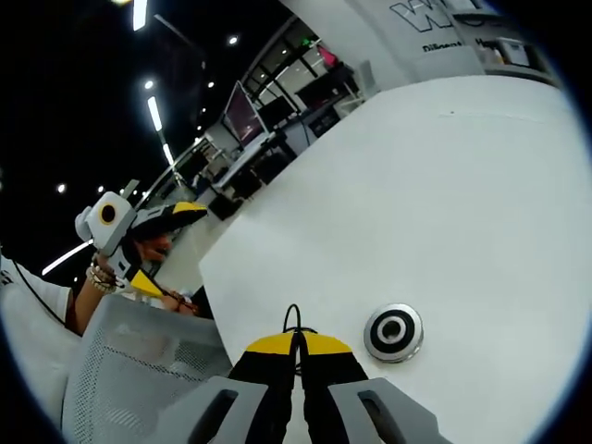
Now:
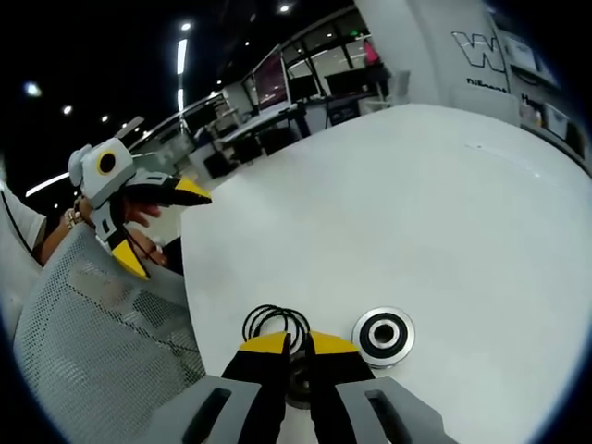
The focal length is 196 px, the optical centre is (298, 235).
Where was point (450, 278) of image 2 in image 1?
[452, 257]
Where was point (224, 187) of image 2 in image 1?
[233, 226]
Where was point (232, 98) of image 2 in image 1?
[217, 139]
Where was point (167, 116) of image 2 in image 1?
[160, 172]
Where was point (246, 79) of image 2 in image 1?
[223, 118]
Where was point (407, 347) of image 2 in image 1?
[416, 339]
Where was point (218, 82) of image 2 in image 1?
[198, 128]
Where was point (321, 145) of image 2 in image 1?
[309, 162]
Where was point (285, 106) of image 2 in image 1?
[265, 137]
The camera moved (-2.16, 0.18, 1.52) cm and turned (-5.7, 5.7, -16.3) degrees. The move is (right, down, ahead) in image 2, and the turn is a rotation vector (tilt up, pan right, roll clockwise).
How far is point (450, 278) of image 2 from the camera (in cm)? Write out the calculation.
In image 1: (452, 257)
Lens distortion: too large to triangulate
Depth by eye ≈ 12.6 cm
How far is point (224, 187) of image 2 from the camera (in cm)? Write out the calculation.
In image 1: (233, 226)
Lens distortion: too large to triangulate
Depth by eye ≈ 46.0 cm
